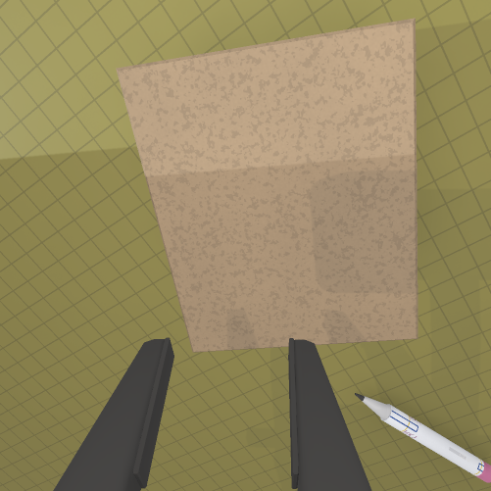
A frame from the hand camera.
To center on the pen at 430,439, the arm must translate right.
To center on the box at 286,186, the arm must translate right.
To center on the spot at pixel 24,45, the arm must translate left.
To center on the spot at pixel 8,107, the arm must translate left.
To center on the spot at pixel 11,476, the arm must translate left.
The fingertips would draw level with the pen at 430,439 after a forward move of 2.1 in.
